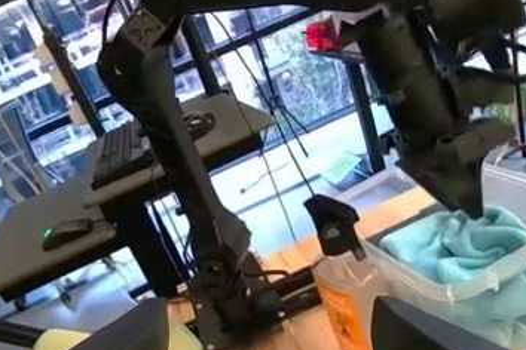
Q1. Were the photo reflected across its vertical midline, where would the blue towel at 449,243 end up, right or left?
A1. left

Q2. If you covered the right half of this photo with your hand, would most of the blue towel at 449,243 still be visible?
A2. no

